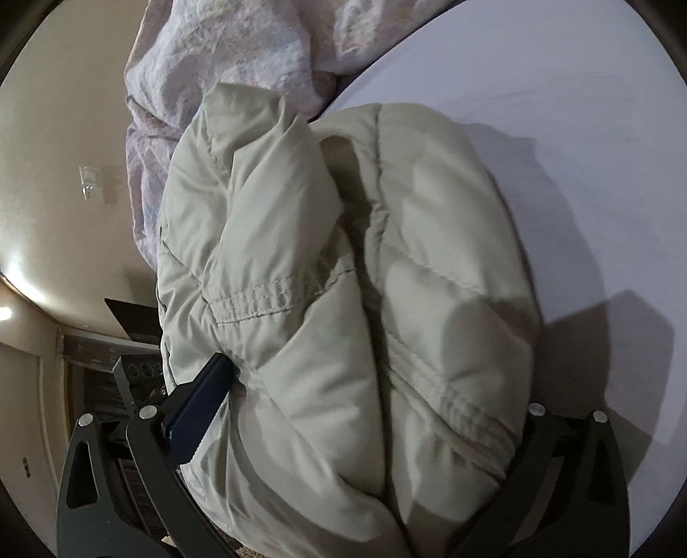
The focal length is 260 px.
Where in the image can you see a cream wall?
(51, 128)

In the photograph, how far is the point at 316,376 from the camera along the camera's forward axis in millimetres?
76

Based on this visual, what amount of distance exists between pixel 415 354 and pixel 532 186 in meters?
0.091

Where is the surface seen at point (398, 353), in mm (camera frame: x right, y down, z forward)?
(17, 23, 78)

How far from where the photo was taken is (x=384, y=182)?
9.4 cm

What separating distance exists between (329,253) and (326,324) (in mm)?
24

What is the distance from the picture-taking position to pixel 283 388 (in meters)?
0.081

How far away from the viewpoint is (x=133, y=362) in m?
0.242

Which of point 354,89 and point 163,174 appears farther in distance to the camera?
point 163,174

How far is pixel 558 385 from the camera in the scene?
0.069m

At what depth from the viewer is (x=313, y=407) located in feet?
0.243

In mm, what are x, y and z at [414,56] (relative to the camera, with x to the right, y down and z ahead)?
(63, -194, 163)

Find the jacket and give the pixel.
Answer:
(300,214)

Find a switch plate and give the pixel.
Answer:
[87,183]

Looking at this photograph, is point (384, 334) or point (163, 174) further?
point (163, 174)

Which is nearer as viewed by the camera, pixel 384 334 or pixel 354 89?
pixel 384 334

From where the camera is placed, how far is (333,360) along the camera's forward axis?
0.248ft

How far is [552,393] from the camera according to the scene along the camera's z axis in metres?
0.070

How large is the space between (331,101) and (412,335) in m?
0.309

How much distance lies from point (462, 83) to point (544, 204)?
104mm
